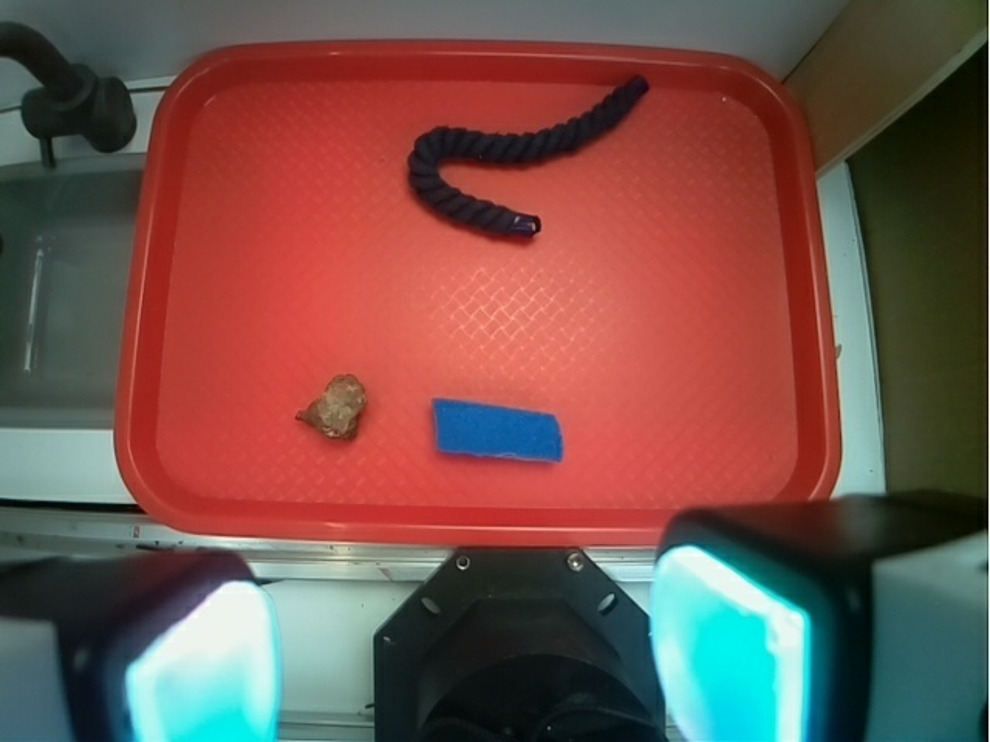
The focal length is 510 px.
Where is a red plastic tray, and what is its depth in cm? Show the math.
Pixel: (805, 309)
Edges: (130, 290), (827, 297)
Size in the image = √((827 − 130)² + (297 − 290)²) = 697 px
Actual size ≈ 40.7 cm
Depth = focal length × actual size ÷ size in the image = 510 × 40.7 ÷ 697 = 29.8 cm
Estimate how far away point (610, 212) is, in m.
0.311
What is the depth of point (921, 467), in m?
0.284
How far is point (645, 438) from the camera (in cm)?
29.4
